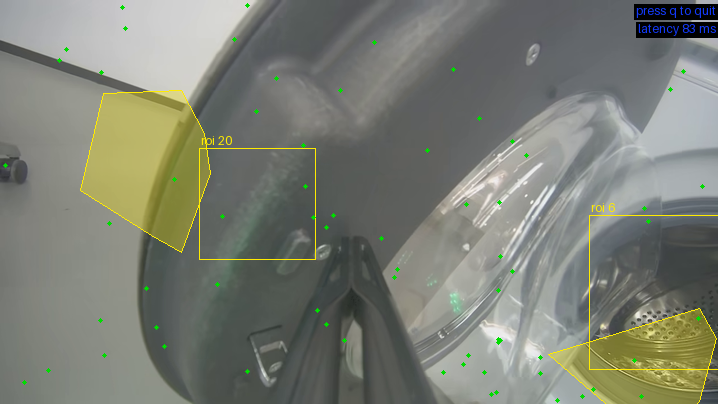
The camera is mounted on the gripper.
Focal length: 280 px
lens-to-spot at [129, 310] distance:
47.1 centimetres
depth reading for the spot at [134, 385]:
41.0 centimetres
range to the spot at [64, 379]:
37.9 centimetres
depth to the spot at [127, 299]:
47.4 centimetres
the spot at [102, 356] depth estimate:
41.6 centimetres
